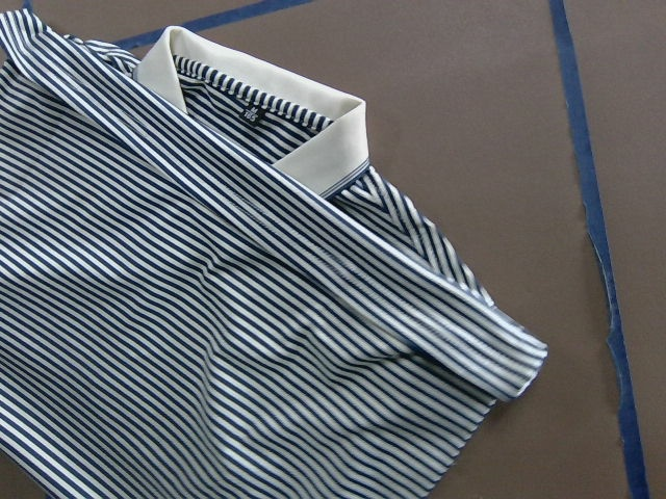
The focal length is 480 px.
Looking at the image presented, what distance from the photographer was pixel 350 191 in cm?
30.6

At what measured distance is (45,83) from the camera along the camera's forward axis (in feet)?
1.167

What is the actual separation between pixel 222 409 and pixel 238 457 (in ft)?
0.103

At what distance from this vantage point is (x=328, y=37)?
1.086 ft

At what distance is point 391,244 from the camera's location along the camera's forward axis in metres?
0.298

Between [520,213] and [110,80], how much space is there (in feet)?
0.962

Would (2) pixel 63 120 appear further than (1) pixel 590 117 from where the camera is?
Yes

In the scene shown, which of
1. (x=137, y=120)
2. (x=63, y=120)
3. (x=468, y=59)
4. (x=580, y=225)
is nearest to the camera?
(x=580, y=225)

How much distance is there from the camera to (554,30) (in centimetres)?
29.9

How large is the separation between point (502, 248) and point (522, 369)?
2.84 inches

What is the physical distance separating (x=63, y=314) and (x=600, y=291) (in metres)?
0.352

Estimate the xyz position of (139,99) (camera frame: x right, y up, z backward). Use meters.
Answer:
(-0.135, 0.103, -0.333)

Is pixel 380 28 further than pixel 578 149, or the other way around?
pixel 380 28

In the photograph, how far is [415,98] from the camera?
0.314 metres

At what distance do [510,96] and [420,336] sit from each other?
160 mm

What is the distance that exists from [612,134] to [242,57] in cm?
24.3

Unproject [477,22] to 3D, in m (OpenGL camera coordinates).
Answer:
(0.092, 0.146, -0.310)

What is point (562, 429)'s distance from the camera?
28.0 cm

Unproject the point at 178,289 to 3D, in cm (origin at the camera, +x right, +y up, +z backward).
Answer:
(-10.4, -2.8, -32.2)

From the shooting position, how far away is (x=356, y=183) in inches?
12.05

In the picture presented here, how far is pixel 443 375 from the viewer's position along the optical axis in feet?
0.921

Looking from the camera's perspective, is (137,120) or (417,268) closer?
(417,268)

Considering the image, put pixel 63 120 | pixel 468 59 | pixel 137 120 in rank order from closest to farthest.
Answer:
1. pixel 468 59
2. pixel 137 120
3. pixel 63 120
